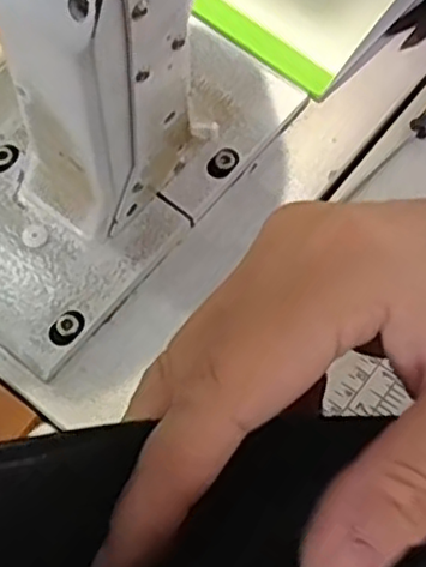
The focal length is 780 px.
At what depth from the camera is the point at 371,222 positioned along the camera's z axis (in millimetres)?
155

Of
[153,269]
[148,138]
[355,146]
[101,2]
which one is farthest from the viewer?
[355,146]

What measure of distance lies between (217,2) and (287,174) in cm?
10.8

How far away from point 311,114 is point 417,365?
27.0 cm

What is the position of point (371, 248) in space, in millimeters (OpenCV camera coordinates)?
(31, -7, 152)

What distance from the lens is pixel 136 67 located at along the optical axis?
0.285 m

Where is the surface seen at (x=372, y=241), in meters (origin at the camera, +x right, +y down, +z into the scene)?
(0.032, -0.008, 0.152)

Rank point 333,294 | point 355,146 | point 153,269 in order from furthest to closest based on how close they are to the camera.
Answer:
point 355,146 → point 153,269 → point 333,294

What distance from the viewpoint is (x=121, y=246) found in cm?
37.0

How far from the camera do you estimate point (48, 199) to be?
1.222 feet

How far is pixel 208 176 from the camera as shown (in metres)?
0.386

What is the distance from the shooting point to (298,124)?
406 millimetres

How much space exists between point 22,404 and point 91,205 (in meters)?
0.094

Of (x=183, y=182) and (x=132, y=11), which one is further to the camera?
(x=183, y=182)

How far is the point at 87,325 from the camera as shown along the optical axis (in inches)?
14.05

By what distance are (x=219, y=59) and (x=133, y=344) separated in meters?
0.159

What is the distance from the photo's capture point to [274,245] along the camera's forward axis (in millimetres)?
168

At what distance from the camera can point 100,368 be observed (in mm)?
359

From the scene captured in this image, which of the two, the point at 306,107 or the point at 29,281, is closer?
the point at 29,281

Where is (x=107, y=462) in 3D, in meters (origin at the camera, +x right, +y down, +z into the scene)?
(-0.020, 0.034, 0.153)

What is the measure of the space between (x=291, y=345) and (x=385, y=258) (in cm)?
2.6

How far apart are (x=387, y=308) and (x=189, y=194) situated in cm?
24.0

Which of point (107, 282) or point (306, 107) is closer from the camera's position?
point (107, 282)
